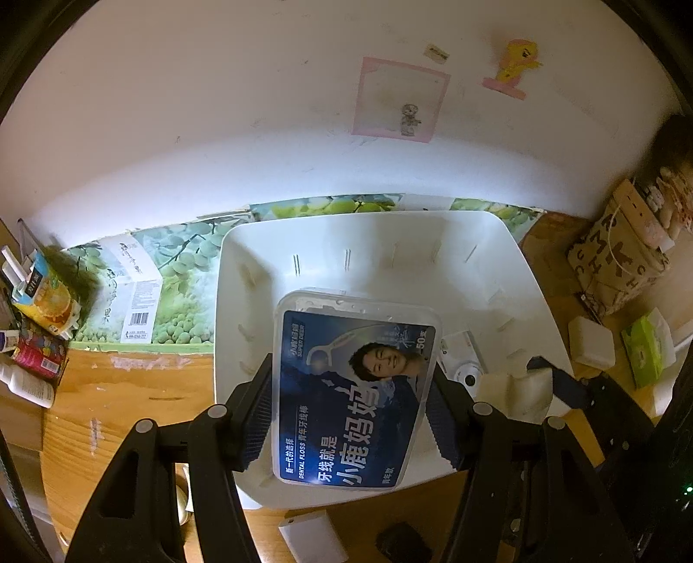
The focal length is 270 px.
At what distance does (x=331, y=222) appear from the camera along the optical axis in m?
0.258

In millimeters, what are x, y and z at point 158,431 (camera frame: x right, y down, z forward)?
(-62, 47, 62)

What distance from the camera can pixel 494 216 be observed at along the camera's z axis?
278 mm

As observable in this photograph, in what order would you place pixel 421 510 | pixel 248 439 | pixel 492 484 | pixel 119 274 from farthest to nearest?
pixel 119 274, pixel 421 510, pixel 248 439, pixel 492 484

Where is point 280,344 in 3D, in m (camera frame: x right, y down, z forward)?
(-0.024, 0.019, 0.092)

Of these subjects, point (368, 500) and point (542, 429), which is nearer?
point (542, 429)

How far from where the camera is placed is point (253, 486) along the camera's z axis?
6.08 inches

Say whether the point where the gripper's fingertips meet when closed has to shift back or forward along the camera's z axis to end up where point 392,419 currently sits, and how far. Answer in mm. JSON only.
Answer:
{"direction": "back", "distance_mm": 36}

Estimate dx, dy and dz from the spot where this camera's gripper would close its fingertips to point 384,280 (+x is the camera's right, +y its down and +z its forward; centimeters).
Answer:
(4.6, -4.6, 18.9)

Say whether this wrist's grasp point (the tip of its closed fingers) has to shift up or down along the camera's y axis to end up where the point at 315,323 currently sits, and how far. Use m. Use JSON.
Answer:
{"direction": "up", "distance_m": 0.023}

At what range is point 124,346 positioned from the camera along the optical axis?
0.812ft

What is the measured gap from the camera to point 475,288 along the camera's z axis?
32.6cm

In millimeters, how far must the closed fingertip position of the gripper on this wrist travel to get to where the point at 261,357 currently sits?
160

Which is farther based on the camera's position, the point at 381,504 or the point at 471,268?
the point at 471,268

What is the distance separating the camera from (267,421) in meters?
0.089

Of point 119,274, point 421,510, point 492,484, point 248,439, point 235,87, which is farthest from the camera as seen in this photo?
point 119,274

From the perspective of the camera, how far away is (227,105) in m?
0.150

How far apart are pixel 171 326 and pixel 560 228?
58.3cm

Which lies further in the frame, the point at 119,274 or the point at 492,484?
the point at 119,274

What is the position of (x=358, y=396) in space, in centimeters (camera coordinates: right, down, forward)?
(0.4, 3.9, 9.3)

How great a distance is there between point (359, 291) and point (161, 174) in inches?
9.73

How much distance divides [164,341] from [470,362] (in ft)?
1.131

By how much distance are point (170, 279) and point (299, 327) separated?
304 millimetres

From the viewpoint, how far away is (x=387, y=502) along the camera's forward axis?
0.194 metres

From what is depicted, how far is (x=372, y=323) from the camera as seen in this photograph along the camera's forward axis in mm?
91

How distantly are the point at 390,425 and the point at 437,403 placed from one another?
21 millimetres

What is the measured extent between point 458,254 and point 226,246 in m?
0.283
